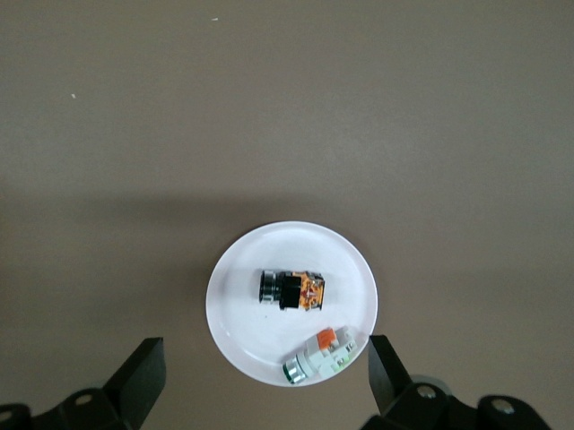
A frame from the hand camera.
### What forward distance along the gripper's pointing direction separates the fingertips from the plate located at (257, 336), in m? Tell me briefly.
I'd say 0.216 m.

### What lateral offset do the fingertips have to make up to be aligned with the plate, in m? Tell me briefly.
Just about 0.022 m to the left.

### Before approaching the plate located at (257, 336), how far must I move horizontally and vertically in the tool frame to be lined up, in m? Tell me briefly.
Go 0.022 m to the left and 0.101 m down.

